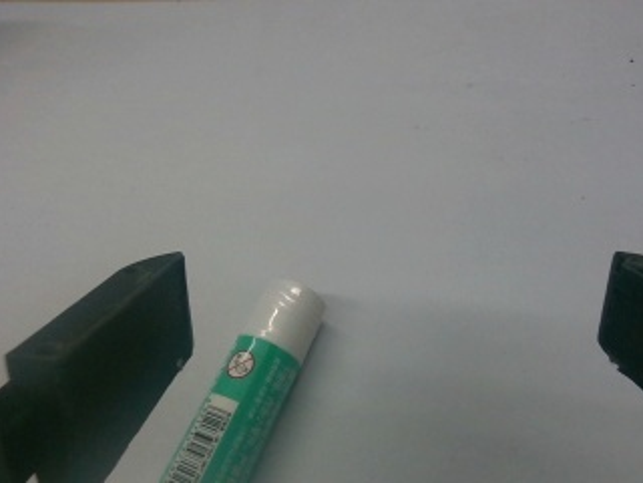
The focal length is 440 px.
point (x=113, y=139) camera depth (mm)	283
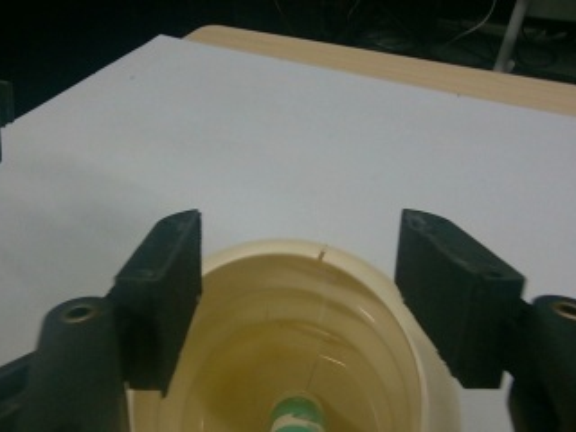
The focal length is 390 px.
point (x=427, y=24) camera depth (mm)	1602
